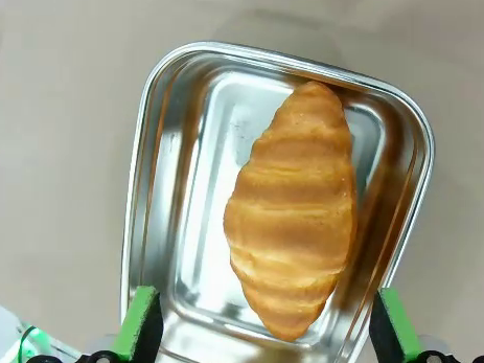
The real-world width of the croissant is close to 6.6 cm.
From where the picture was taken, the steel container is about 19.2 cm away.
